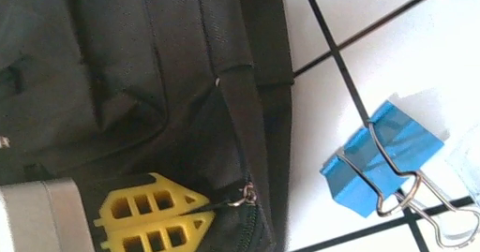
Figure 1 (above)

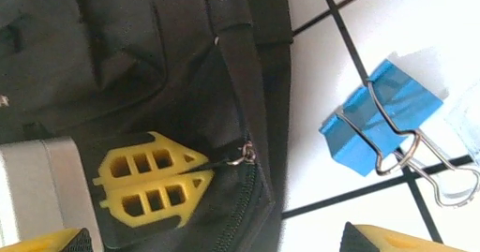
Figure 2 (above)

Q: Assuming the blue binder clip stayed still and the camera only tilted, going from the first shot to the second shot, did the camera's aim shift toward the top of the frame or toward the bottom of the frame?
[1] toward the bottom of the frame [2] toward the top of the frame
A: 1
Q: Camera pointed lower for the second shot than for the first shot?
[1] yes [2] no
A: 1
